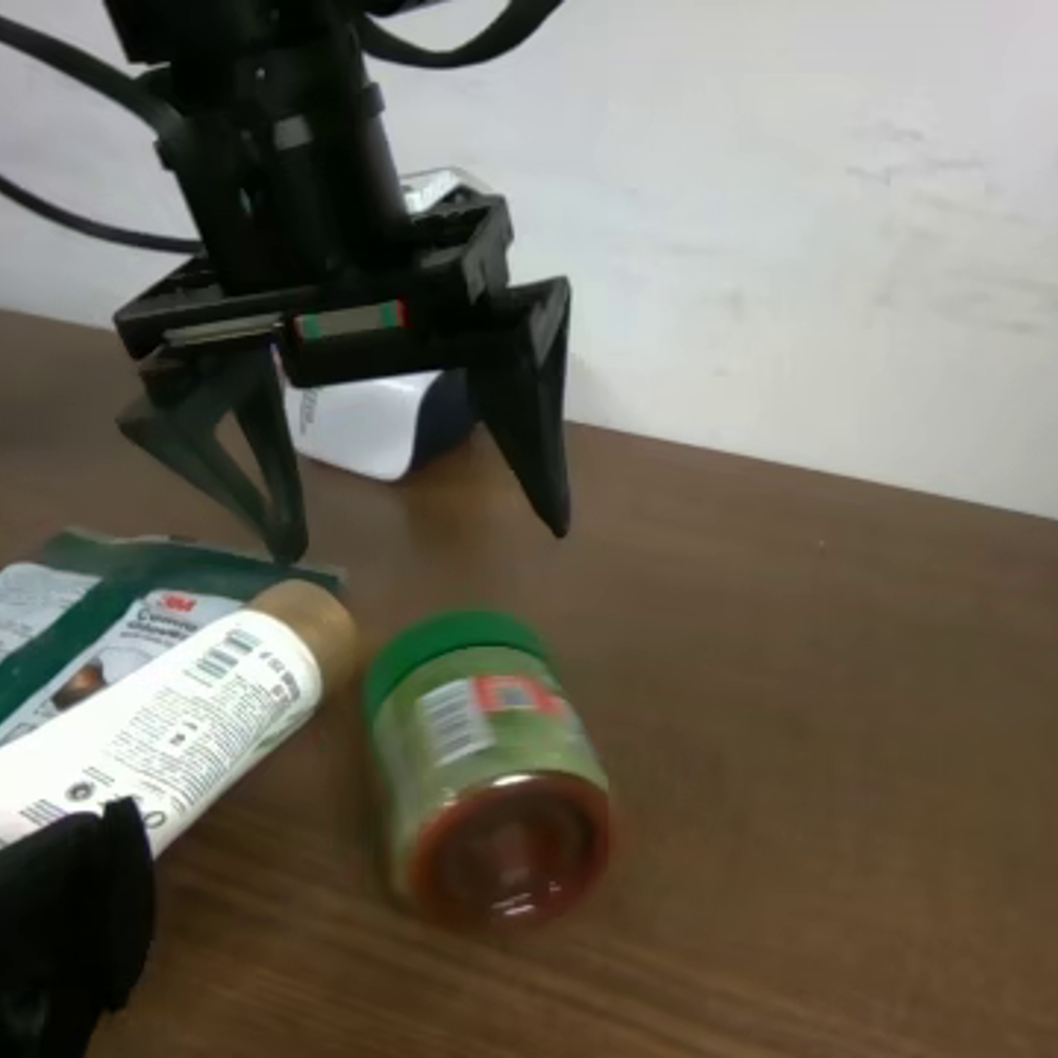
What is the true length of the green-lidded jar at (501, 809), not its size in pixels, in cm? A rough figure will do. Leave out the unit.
10
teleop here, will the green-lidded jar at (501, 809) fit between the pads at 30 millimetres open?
No
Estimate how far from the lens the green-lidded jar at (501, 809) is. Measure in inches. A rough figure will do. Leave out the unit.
10
